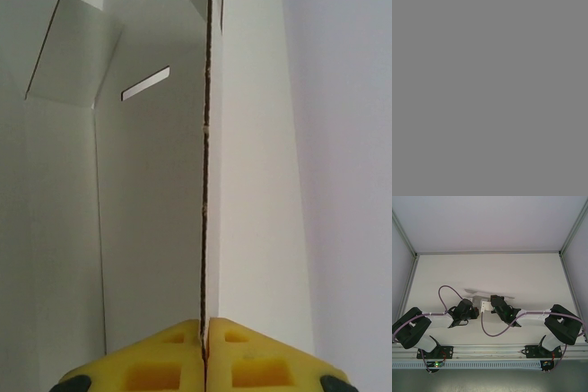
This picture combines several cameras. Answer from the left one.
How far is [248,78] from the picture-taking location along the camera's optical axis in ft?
1.196

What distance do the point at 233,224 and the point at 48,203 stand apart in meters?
0.183

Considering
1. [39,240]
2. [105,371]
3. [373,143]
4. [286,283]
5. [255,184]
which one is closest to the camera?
[105,371]

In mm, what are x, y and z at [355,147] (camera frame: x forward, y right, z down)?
(515, 236, -72)

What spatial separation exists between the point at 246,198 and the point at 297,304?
0.655 feet

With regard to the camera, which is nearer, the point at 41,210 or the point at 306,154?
the point at 41,210

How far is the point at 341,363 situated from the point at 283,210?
31.7cm

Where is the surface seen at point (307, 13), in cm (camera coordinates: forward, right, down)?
(53.4, 17.1, -28.0)

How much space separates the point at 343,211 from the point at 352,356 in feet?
0.772

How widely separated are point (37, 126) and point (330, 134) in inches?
18.48

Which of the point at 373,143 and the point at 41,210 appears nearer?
the point at 41,210

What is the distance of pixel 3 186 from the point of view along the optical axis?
5.80 inches

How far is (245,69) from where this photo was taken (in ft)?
1.179

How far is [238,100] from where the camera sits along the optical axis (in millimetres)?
341

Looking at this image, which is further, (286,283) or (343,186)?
(343,186)

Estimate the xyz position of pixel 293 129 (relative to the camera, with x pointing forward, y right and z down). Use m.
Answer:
(0.489, 0.135, -0.093)

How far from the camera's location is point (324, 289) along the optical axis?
0.563 m

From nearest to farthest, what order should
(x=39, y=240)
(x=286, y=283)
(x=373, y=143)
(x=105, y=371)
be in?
(x=105, y=371)
(x=39, y=240)
(x=286, y=283)
(x=373, y=143)

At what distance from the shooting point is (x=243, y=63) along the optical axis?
1.175ft

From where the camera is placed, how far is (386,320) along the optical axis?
1.690 ft

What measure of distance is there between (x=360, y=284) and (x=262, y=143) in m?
0.302

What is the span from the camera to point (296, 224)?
47.5cm

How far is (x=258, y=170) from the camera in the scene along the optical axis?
1.226 feet
